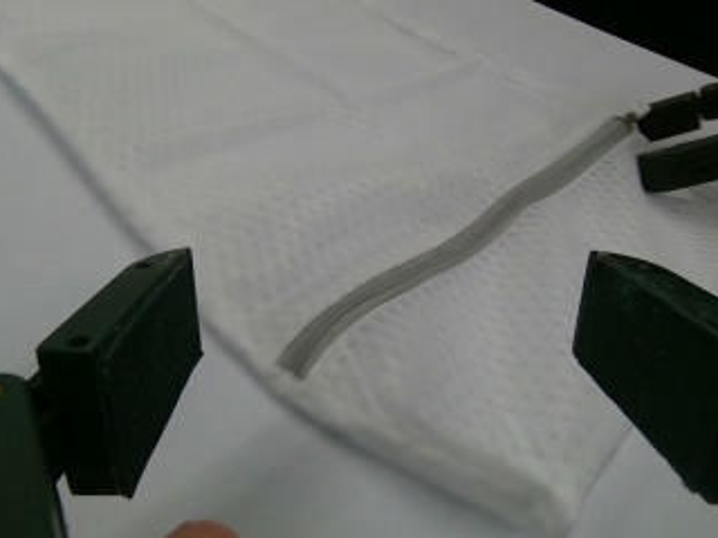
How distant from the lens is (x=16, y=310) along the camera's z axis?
15.2 centimetres

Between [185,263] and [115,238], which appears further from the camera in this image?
[115,238]

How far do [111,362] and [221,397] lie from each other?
0.09 meters

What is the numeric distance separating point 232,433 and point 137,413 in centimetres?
7.2

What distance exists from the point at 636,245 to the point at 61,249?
0.26m

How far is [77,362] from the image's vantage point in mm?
63

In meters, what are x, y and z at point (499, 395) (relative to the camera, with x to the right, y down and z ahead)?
(0.048, 0.043, 0.168)

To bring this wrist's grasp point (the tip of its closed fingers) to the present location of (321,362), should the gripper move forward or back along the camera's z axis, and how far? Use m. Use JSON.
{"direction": "forward", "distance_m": 0.048}

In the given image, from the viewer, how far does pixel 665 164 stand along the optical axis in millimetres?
277

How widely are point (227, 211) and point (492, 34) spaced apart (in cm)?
31.6

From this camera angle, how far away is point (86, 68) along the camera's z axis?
0.25 m

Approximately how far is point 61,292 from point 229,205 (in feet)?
0.24

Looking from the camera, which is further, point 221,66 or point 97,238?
point 221,66

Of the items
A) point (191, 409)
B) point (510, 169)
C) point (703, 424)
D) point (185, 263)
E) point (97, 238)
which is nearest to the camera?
point (703, 424)

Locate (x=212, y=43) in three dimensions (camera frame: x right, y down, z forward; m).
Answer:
(-0.092, -0.140, 0.298)

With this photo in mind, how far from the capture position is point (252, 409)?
5.82 inches

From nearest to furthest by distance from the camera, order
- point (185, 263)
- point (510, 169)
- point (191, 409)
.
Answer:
point (185, 263) → point (191, 409) → point (510, 169)

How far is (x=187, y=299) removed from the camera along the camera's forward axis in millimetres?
95

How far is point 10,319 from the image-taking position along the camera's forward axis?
0.15m

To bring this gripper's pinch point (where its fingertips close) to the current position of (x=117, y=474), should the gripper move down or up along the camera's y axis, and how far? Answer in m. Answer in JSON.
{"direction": "down", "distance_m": 0.022}

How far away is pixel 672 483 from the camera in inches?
6.33

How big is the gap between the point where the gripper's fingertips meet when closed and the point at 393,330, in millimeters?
65

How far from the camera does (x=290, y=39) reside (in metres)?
0.33

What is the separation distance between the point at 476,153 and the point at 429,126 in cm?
3.2

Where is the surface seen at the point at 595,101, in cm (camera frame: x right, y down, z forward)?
(16.9, -12.0, 35.4)

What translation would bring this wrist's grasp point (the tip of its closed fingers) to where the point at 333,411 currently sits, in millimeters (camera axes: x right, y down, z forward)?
(-13, 37, 38)
